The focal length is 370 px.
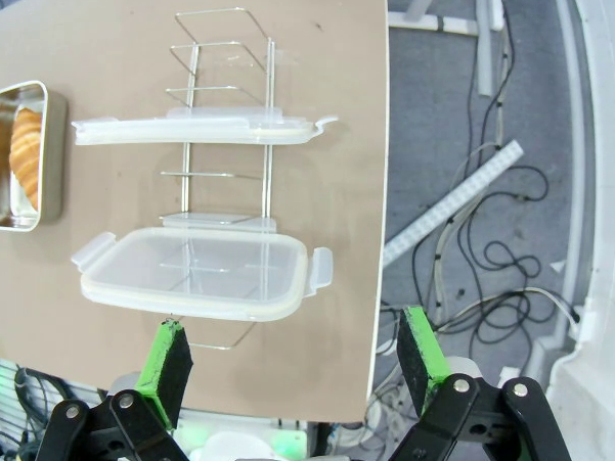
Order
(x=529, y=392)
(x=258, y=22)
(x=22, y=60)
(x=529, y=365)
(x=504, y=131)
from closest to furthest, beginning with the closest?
(x=529, y=392) < (x=258, y=22) < (x=22, y=60) < (x=504, y=131) < (x=529, y=365)

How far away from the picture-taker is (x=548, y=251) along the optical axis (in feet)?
4.04

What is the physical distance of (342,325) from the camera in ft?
1.31

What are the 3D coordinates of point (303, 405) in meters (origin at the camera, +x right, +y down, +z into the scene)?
(-0.004, 0.210, 0.415)

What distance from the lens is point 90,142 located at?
24.1cm

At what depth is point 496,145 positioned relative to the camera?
120.4cm

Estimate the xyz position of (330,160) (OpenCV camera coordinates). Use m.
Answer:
(0.023, -0.072, 0.380)

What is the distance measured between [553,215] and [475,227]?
0.35 meters

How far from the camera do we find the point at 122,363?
1.405ft

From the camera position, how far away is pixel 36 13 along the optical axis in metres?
0.38

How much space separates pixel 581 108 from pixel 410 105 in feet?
2.42

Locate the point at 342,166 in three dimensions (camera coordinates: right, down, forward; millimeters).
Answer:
(36, -66, 379)

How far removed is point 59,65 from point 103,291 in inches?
13.82

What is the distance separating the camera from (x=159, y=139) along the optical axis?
0.23m

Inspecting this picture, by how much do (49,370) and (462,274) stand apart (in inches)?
49.53

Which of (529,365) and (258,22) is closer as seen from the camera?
(258,22)

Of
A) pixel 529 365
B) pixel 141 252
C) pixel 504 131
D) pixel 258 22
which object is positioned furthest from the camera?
pixel 529 365

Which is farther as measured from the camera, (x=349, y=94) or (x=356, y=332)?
(x=356, y=332)

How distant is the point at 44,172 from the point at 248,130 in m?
0.30

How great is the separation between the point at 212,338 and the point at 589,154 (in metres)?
1.47

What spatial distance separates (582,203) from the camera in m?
1.18

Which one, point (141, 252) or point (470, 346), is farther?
point (470, 346)

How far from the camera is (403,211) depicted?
4.147 feet
